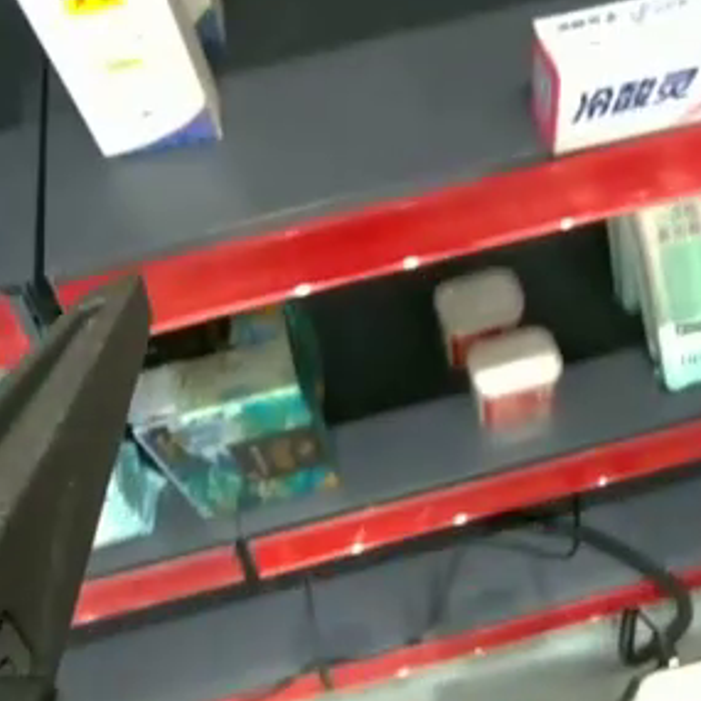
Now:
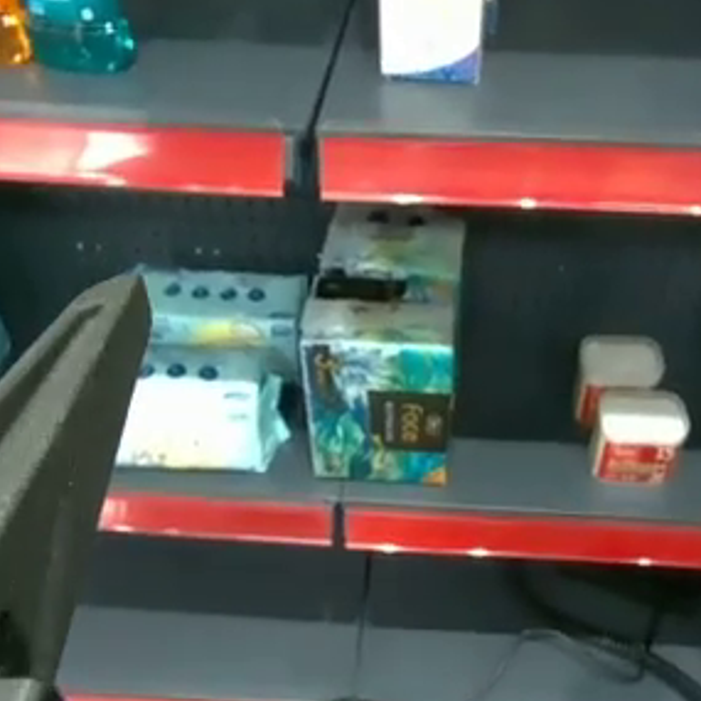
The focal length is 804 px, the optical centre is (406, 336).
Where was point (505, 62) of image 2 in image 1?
[244, 93]
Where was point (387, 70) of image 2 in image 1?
[109, 151]
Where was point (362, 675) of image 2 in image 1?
[320, 631]
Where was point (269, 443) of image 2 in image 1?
[147, 504]
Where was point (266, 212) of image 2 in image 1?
hidden
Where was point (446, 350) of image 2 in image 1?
[290, 390]
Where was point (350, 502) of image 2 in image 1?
[250, 534]
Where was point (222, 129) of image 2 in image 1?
out of view
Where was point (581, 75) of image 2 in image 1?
[341, 83]
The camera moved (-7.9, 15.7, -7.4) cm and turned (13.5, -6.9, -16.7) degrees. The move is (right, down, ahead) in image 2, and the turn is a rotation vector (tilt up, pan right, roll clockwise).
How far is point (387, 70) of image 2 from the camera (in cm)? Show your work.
Same point in image 1: (109, 151)
Lens distortion: small
Without the rotation = (109, 151) rotated by (-13.5, 6.9, 16.7) degrees = (256, 286)
Disparity in y = 286 - 70 = 216 px
Pixels from centre = 286 - 336 = -50 px
Depth = (focal length * move down - pixels from centre * move ahead) / disparity = (804 * 15.7 - (-50) * (-7.4)) / 216 = (12622.8 - 370) / 216 = 12252.8 / 216 = 56.7 cm
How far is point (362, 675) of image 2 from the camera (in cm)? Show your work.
Same point in image 1: (320, 631)
Lens distortion: small
Without the rotation = (320, 631) rotated by (-13.5, 6.9, 16.7) degrees = (292, 834)
Disparity in y = 834 - 675 = 159 px
Pixels from centre = 834 - 336 = 498 px
Depth = (focal length * move down - pixels from centre * move ahead) / disparity = (804 * 15.7 - 498 * (-7.4)) / 159 = (12622.8 - (-3685.2)) / 159 = 16308 / 159 = 102.6 cm
